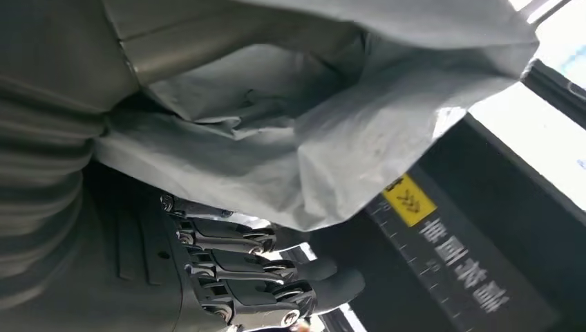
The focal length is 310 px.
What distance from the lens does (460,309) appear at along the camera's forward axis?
0.185 m

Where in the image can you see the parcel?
(311, 138)

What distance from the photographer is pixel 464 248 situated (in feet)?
0.638

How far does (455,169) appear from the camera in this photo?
0.212 meters

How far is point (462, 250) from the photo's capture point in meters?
0.194

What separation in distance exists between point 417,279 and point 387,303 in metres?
0.025

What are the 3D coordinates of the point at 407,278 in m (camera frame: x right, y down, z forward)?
(0.074, 0.075, 0.201)

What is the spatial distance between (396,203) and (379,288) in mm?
59

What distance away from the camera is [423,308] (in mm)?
192

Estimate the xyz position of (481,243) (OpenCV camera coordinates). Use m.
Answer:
(0.117, 0.050, 0.192)

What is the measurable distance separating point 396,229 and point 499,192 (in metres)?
0.070

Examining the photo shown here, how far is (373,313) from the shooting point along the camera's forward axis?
0.661 ft

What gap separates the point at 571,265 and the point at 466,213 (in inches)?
2.31

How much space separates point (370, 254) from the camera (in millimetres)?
213

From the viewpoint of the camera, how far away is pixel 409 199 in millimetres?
215
